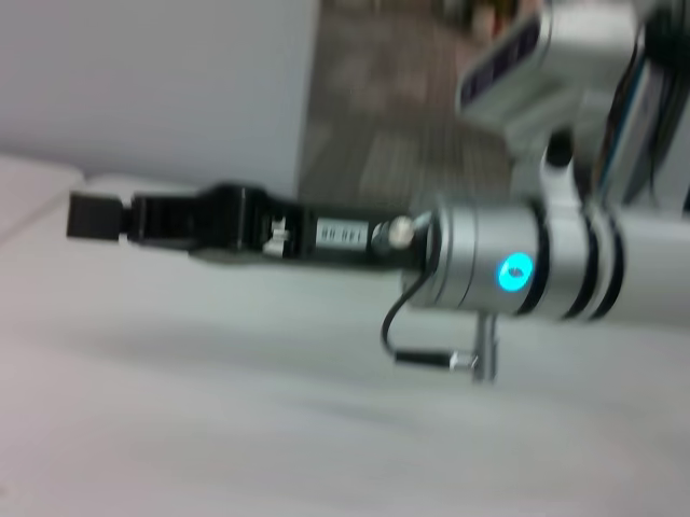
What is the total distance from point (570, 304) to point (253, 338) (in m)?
0.240

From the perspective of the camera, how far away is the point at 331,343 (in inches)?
18.46

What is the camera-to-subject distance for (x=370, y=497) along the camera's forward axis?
1.135 ft

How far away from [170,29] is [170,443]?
42.7 cm

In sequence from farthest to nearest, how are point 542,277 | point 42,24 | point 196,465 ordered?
1. point 42,24
2. point 196,465
3. point 542,277

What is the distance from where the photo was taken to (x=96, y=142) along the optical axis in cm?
69.1

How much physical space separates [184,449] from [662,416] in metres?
0.309

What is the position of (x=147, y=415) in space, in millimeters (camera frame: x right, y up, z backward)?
(-109, -88, -379)

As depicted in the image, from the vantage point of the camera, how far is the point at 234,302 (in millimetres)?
502

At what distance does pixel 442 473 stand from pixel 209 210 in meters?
0.193

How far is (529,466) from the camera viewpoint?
0.381 m

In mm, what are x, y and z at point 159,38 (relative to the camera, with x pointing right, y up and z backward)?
(-172, 216, -638)

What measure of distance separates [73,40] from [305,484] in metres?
0.510

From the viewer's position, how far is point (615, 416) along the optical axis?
0.434 m

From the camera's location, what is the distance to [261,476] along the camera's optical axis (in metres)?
0.348

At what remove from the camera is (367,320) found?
1.647 feet

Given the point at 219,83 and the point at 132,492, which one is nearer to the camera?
the point at 132,492

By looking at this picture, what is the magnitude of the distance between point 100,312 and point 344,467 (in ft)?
0.703

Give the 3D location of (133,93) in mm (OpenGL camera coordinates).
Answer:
(-205, 170, -664)

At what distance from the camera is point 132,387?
0.399 m

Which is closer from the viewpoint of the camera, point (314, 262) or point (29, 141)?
point (314, 262)

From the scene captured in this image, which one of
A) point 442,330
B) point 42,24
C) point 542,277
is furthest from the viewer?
point 42,24

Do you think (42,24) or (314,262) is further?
(42,24)
